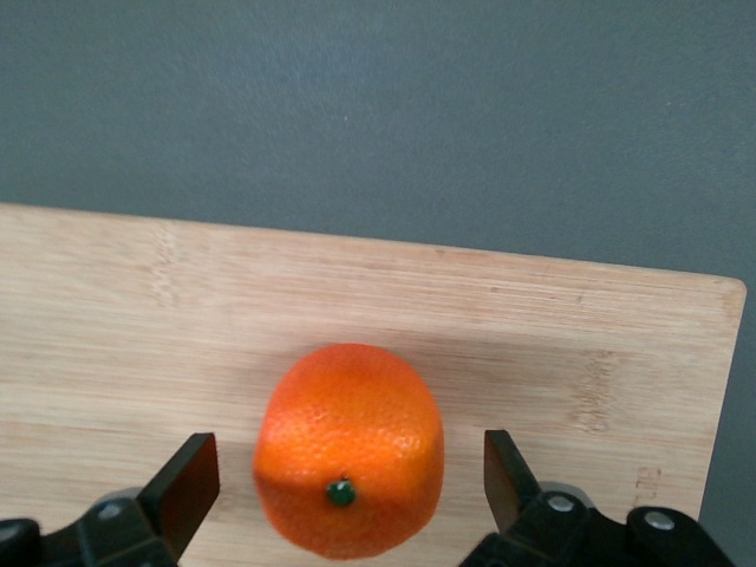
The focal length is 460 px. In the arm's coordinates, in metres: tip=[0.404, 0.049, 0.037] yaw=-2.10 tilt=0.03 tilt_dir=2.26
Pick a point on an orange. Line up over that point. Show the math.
Orange: pixel (347, 461)
Spot straight below the gripper: (352, 461)
Offset right in the picture ≈ 0.001 m
Offset up in the picture ≈ 0.016 m
Picture right, in the arm's axes = (cos(yaw), sin(yaw)) = (cos(-2.10), sin(-2.10)) = (-0.505, -0.863)
Picture up, in the arm's axes = (-sin(yaw), cos(yaw)) = (0.863, -0.505)
Move = offset right × picture right + offset up × picture up = 0.001 × (-0.505, -0.863) + 0.016 × (0.863, -0.505) = (0.013, -0.009) m
Target = tip + move = (0.404, 0.049) + (0.013, -0.009) = (0.417, 0.040) m
Length of the move = √(0.013² + (-0.009)²) = 0.016 m
Lined up already (within 0.02 m)? 0.016 < 0.02, so yes
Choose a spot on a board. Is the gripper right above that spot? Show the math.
Board: pixel (150, 331)
Spot straight below the gripper: (352, 461)
Offset right in the picture ≈ -0.085 m
Offset up in the picture ≈ 0.043 m
Picture right, in the arm's axes = (cos(yaw), sin(yaw)) = (cos(-2.10), sin(-2.10)) = (-0.505, -0.863)
Picture up, in the arm's axes = (-sin(yaw), cos(yaw)) = (0.863, -0.505)
Move = offset right × picture right + offset up × picture up = -0.085 × (-0.505, -0.863) + 0.043 × (0.863, -0.505) = (0.080, 0.052) m
Target = tip + move = (0.404, 0.049) + (0.080, 0.052) = (0.484, 0.101) m
Length of the move = √(0.080² + 0.052²) = 0.095 m
Lined up (within 0.02 m)? 0.095 ≥ 0.02, so no
